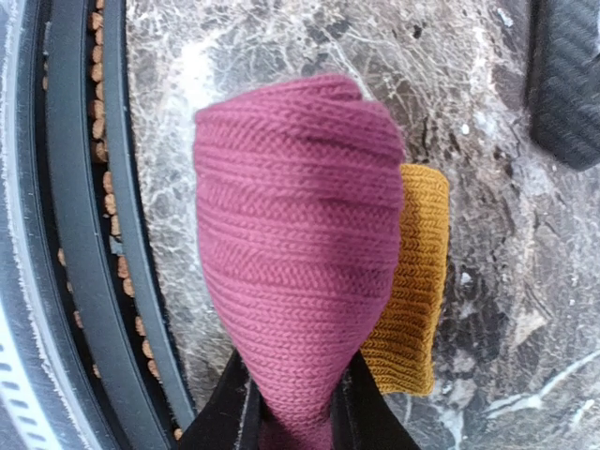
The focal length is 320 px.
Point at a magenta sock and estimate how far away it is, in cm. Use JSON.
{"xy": [298, 158], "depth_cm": 5.0}
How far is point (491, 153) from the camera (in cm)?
8.8
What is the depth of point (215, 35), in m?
0.090
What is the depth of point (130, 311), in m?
0.105
